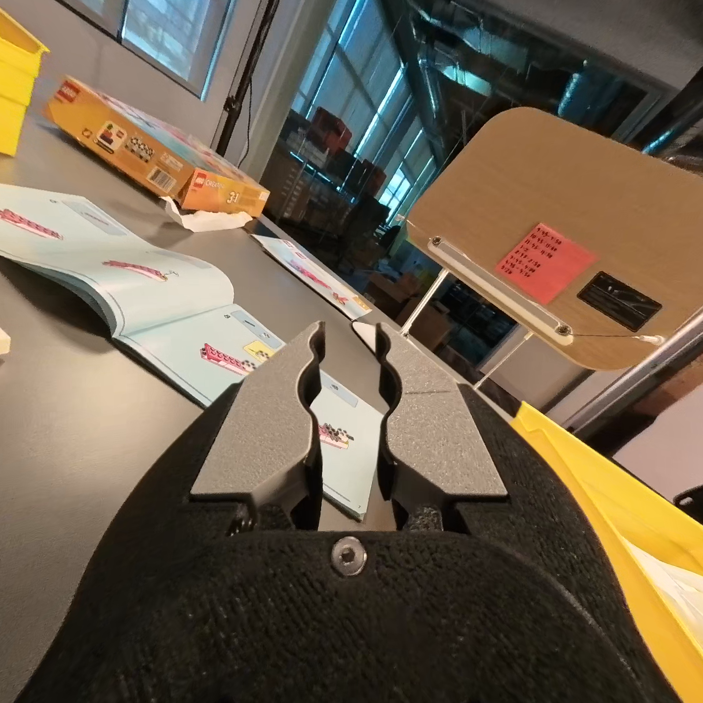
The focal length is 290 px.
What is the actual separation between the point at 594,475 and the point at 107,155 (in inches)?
25.42

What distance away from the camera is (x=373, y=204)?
3622 millimetres

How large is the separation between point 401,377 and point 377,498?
14.7 centimetres

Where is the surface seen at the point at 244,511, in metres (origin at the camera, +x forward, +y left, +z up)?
(0.062, 0.022, -0.034)

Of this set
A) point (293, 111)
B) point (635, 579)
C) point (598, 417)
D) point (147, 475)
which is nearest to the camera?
point (147, 475)

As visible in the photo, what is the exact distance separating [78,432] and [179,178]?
387 millimetres

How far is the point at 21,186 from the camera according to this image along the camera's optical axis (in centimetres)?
25.8

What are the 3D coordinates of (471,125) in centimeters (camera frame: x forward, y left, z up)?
(430.8, -175.7, 330.2)

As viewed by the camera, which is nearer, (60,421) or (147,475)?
(147,475)

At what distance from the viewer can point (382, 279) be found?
309.5cm

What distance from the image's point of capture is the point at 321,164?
3.46m

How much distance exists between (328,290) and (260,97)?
11.023 feet

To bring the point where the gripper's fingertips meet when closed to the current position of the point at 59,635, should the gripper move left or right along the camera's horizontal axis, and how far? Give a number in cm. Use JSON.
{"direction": "left", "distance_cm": 4.4}

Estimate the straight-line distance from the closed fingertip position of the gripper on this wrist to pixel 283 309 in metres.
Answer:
0.23

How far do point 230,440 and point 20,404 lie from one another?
0.430 ft

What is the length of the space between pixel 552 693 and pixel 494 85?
196.04 inches

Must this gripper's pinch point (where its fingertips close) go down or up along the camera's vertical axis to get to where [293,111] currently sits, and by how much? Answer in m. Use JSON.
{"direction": "up", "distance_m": 2.652}

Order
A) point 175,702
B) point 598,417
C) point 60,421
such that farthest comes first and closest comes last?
point 598,417 > point 60,421 > point 175,702

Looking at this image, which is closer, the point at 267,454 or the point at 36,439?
the point at 267,454

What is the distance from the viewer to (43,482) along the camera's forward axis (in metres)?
0.12

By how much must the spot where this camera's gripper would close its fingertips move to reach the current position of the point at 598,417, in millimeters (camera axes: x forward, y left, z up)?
(2295, -2051, -565)

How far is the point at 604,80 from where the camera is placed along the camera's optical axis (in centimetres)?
266.7

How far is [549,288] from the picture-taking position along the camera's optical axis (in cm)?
36.1

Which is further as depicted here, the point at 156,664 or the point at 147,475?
the point at 147,475

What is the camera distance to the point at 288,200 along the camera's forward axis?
141.93 inches

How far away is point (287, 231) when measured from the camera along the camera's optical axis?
3.81 m

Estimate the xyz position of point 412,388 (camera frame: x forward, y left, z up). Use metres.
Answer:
(0.093, -0.019, -0.012)
